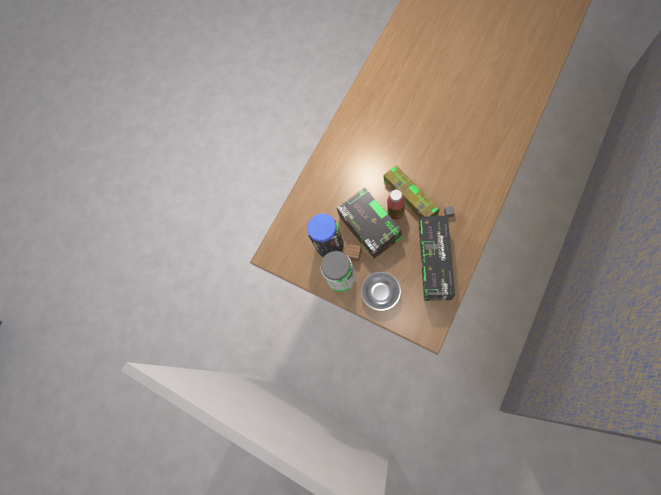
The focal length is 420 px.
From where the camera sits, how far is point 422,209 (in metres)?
1.149

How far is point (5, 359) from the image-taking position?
6.673 feet

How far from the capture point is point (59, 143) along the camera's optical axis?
2.431m

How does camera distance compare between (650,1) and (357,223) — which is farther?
(650,1)

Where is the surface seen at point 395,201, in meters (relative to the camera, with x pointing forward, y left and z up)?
(1.102, -0.171, 0.122)

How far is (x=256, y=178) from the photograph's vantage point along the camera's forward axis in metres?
2.156

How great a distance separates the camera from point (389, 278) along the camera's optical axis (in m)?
1.129

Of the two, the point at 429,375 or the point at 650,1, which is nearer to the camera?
the point at 429,375

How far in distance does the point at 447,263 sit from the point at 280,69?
5.814 feet

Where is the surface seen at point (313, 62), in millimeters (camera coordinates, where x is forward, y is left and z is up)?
(2344, 91, 1042)

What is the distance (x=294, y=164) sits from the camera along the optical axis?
2.148 metres

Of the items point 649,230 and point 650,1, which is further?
point 650,1

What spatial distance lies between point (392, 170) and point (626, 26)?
185.4 centimetres

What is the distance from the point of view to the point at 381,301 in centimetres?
112.2

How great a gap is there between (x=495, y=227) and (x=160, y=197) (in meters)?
1.690

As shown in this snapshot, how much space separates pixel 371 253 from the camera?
114.1 cm

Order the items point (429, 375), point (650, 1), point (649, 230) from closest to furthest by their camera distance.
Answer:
point (649, 230), point (429, 375), point (650, 1)

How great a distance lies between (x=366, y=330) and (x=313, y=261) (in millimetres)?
737

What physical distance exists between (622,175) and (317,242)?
1106 millimetres

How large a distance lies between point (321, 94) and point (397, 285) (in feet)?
4.922

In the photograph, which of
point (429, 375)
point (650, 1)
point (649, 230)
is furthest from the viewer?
point (650, 1)

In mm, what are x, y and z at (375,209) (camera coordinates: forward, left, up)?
(1142, -123, 104)

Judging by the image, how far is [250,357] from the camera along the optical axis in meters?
1.859
